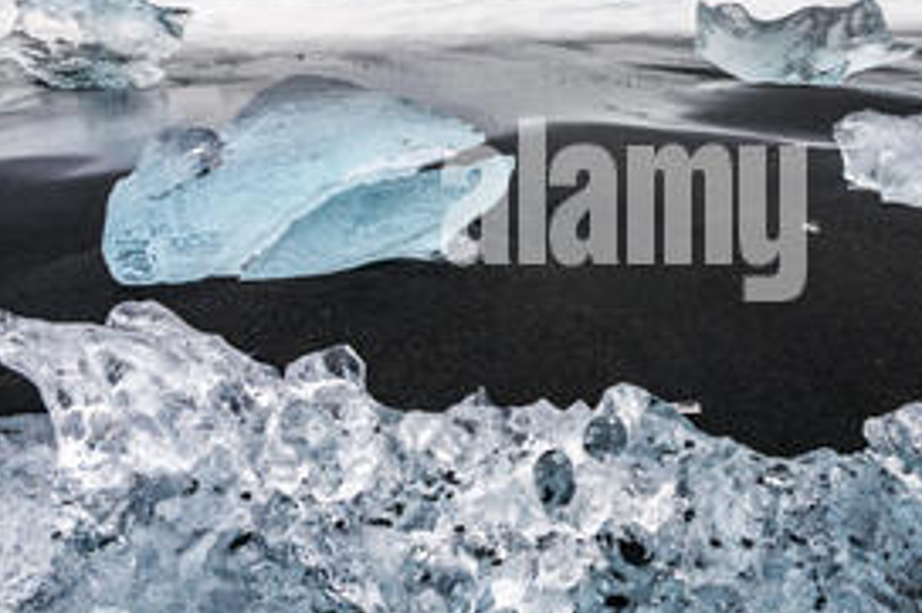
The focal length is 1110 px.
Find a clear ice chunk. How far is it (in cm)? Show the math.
Location: (299, 187)
Opposite edges: (106, 221), (506, 157)
Apparent size = √((506 - 106)² + (221 - 157)²) = 405 px
True size ≈ 85.0 cm
Distance from the camera = focal length · true size / apparent size = 1110 · 85.0 / 405 = 233.0 cm
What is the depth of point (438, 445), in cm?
147.3
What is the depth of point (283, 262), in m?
2.17
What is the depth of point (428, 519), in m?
1.40
